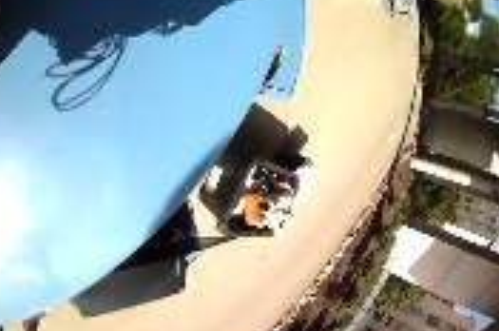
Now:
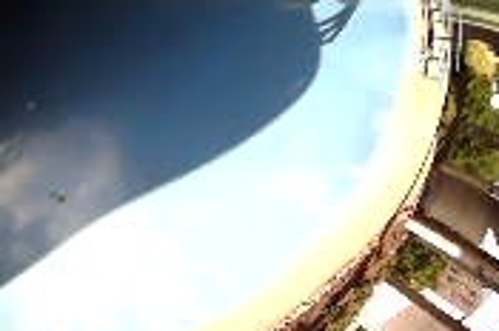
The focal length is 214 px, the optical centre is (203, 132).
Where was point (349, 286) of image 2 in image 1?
[369, 236]
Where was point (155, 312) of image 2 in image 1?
[14, 206]
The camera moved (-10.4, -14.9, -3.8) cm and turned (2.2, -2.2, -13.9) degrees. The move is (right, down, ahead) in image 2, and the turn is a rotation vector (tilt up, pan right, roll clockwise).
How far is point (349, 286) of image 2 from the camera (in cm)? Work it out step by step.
Match in image 1: (369, 236)
Lens distortion: too large to triangulate
Estimated depth ≈ 374.8 cm
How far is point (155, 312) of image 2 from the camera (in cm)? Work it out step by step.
Match in image 1: (14, 206)
Lens distortion: too large to triangulate
Estimated depth ≈ 16.6 cm
